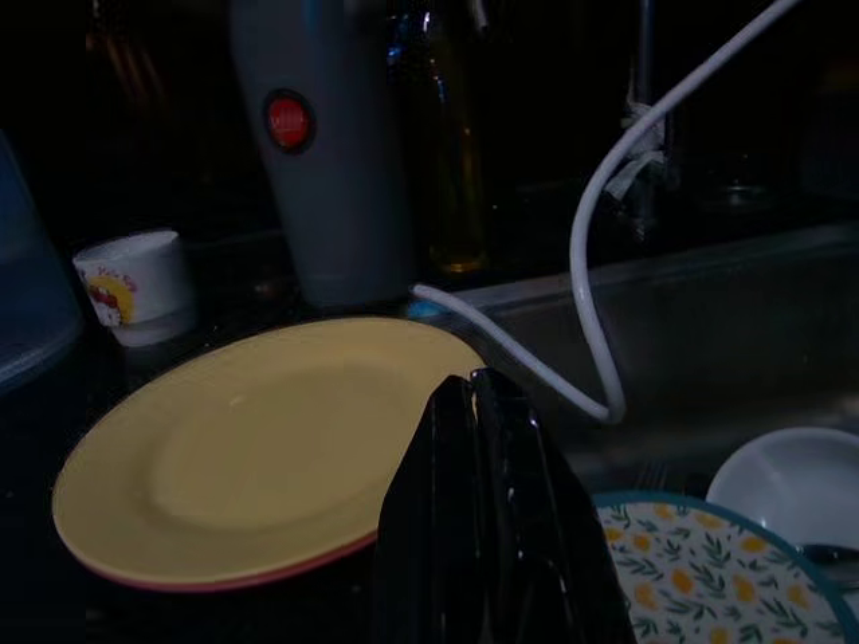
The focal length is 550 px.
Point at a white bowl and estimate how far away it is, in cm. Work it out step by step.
Location: (792, 479)
Edge pixels: (783, 430), (783, 537)
Span in the image = 537 - 430 = 107 px
True span ≈ 9.0 cm
Distance = focal length × true span / span in the image = 550 × 9.0 / 107 = 46.3 cm
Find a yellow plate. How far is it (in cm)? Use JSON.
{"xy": [243, 470], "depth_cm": 28.2}
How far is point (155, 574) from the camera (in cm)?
19.8
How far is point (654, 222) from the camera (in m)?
0.57
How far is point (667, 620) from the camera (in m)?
0.39
